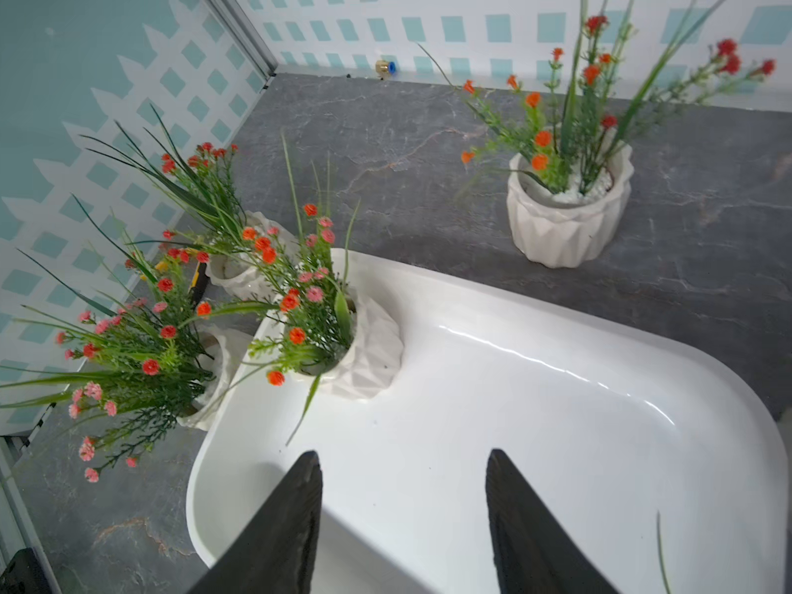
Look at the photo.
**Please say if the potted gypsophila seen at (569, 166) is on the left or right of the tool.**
Right.

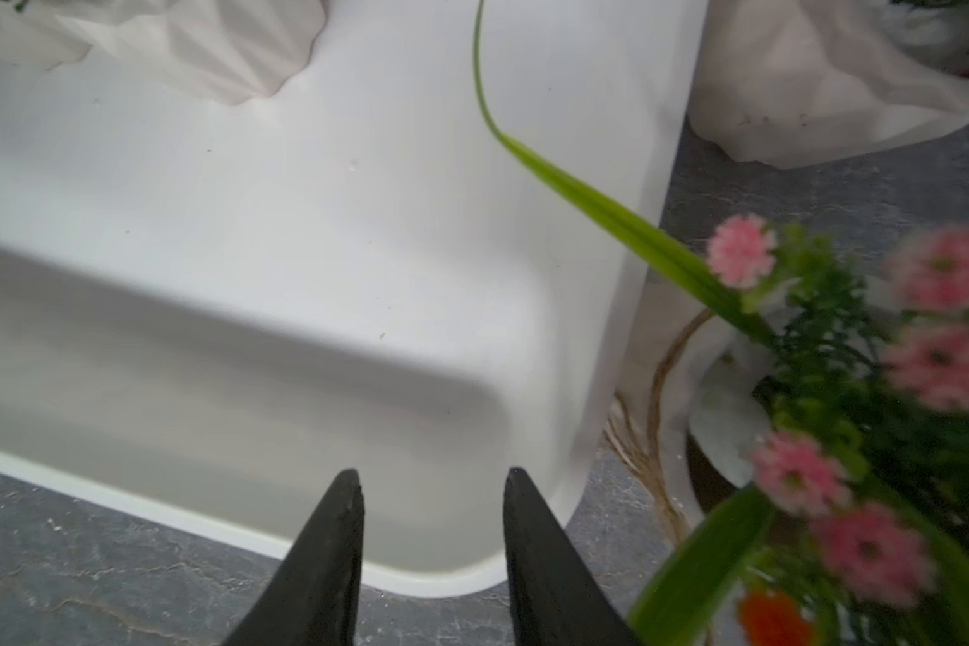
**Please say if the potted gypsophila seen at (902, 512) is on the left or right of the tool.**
Right.

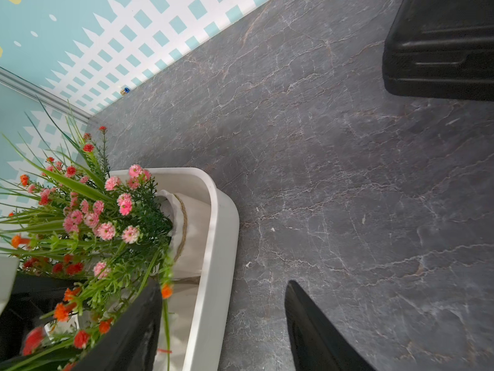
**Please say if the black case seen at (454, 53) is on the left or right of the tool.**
Right.

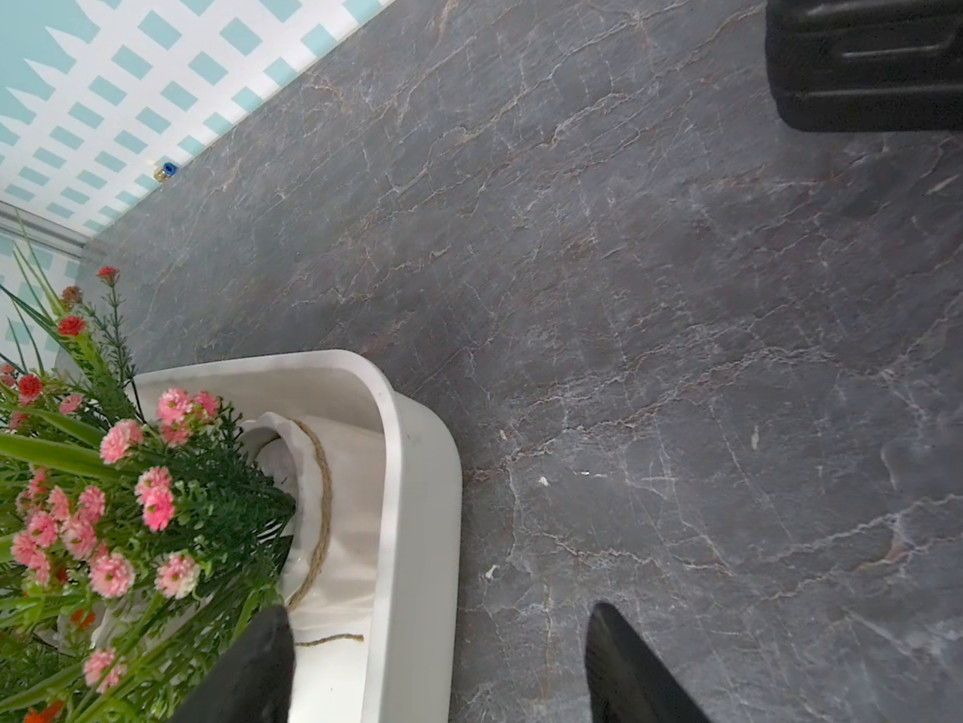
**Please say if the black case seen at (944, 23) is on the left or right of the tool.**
Right.

